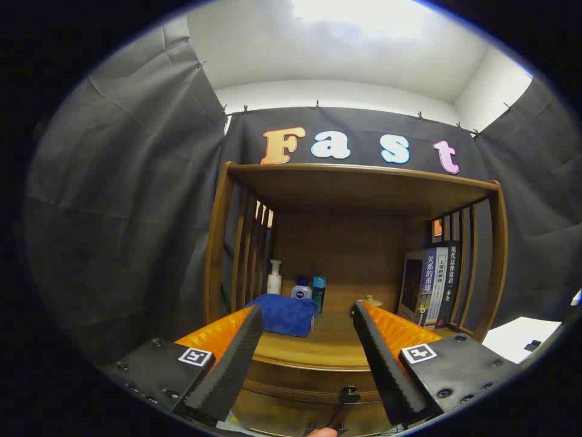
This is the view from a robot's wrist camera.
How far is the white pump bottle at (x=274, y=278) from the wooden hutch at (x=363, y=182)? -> Somewhere around 0.431 metres.
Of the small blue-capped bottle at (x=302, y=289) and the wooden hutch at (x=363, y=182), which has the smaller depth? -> That would be the wooden hutch.
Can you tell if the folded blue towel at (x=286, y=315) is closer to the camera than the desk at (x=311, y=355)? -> no
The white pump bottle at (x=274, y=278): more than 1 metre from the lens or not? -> no
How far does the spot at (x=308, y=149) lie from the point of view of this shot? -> 1.184 metres.
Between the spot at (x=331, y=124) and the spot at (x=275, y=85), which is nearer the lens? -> That's the spot at (x=331, y=124).
